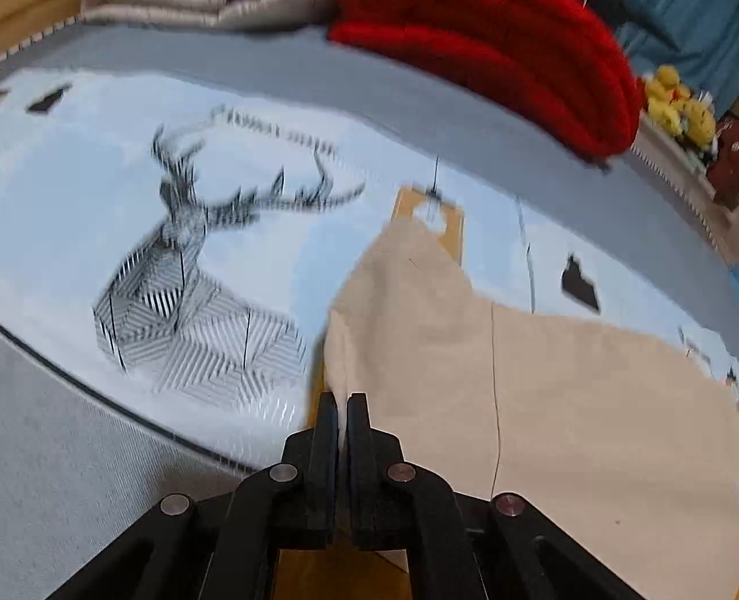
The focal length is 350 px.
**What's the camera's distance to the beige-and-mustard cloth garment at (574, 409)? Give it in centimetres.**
Approximately 20.3 cm.

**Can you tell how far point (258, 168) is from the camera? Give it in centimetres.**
Approximately 24.1 cm.

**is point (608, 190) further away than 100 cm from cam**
No.

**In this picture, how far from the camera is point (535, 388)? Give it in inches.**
Approximately 7.9 in.

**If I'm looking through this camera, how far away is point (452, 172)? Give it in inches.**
Approximately 12.5 in.

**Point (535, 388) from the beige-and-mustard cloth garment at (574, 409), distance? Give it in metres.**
Approximately 0.039 m.

